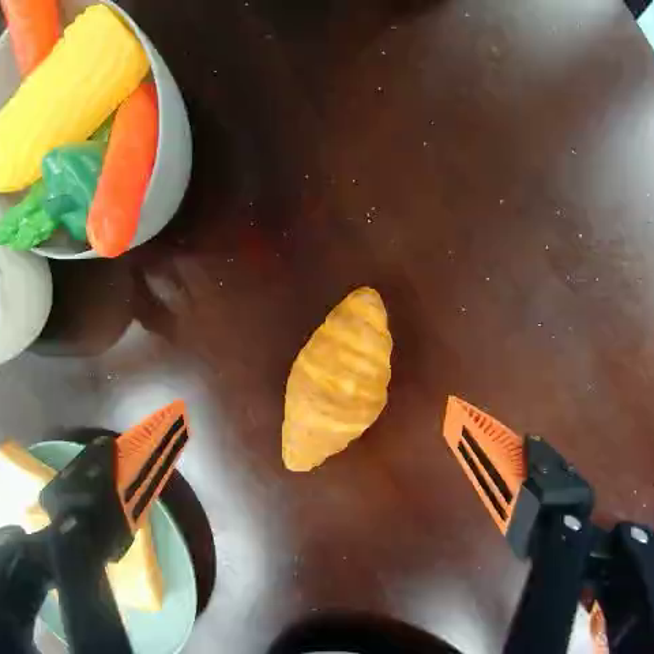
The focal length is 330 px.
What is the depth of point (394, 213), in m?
0.226
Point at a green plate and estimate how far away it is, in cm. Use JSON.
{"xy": [160, 632], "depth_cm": 32.4}
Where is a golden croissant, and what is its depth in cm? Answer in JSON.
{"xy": [341, 371], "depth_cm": 20.7}
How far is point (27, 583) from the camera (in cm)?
10.3
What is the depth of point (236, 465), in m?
0.290
